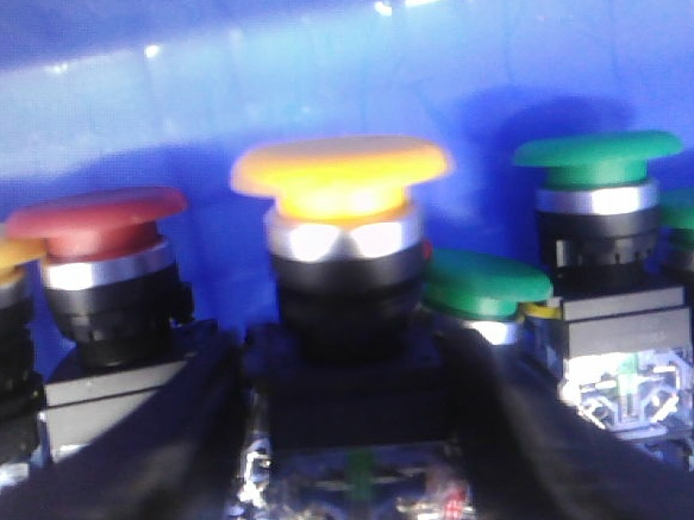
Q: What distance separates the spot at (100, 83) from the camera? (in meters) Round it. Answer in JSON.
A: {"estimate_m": 0.15}
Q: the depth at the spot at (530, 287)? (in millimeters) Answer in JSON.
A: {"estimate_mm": 139}
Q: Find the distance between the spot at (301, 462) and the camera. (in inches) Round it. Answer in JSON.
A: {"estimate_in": 4}
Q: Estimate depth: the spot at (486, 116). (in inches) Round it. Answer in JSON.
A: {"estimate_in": 7}
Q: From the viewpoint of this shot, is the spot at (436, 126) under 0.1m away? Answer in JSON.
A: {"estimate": false}
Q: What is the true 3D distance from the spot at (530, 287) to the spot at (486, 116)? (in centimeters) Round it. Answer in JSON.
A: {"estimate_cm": 6}
